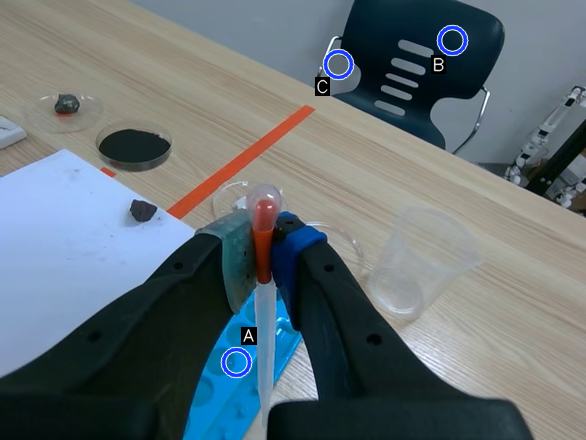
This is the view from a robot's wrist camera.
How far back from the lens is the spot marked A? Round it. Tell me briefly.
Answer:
That's 24 cm.
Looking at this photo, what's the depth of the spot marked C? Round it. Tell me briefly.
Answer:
Estimated at 127 cm.
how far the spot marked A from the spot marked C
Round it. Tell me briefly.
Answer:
roughly 123 cm
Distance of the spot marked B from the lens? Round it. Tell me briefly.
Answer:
Approximately 102 cm.
